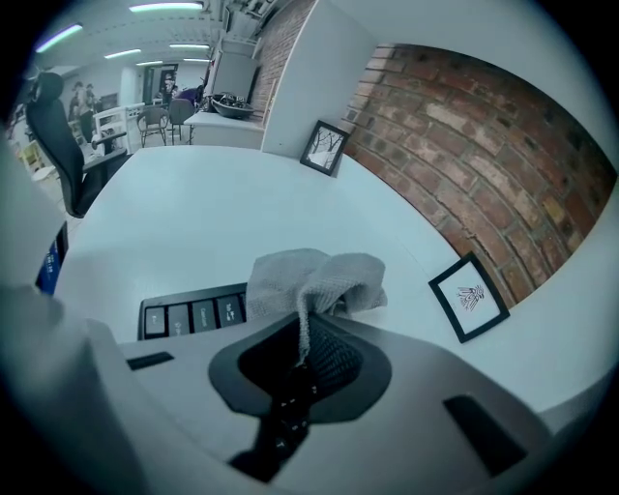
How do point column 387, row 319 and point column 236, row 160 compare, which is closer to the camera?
Point column 387, row 319
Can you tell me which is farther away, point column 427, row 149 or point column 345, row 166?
Point column 345, row 166
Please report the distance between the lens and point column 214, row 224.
0.170 m
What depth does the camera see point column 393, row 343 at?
0.058 m
